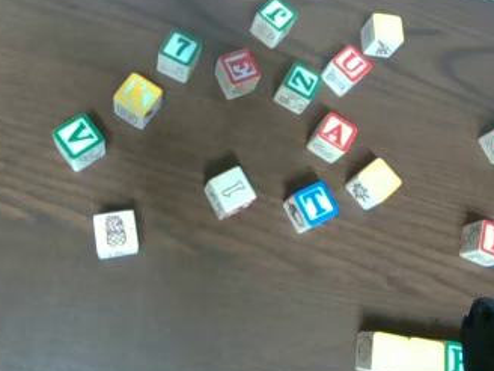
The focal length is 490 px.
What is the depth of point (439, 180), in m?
0.469
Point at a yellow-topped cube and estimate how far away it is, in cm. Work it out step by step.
Pixel: (139, 94)
Edges: (119, 88), (155, 112)
Apparent span = sqrt((155 - 119)**2 + (112 - 88)**2) = 43 px
Actual span ~ 3.6 cm
Depth = focal length * actual span / apparent span = 490 * 3.6 / 43 = 41.0 cm
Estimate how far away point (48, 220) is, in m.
0.391
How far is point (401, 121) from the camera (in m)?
0.483
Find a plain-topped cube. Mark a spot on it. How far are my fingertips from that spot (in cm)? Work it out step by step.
Where the fingertips would meet: pixel (216, 327), depth ~ 9.5 cm
Plain-topped cube: pixel (229, 192), depth ~ 39.5 cm
Ahead = object depth - fingertip depth = 39.5 - 9.5 = 30.0 cm
Right of the fingertips ~ 0.7 cm
Down from the fingertips ~ -0.3 cm
Distance = sqrt(ahead**2 + right**2 + down**2) = sqrt(30.0**2 + 0.7**2 + (-0.3)**2) = 30.0 cm
